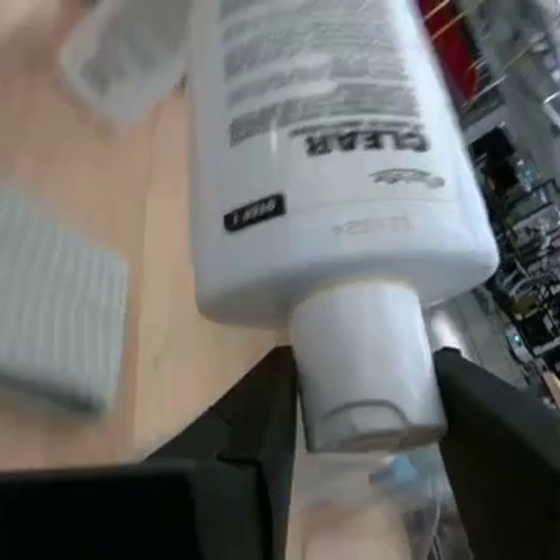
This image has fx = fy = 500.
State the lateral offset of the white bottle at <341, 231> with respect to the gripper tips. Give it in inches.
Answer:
left: 0.3
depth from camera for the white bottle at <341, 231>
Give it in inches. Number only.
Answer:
3.5
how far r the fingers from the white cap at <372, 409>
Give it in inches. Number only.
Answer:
0.9
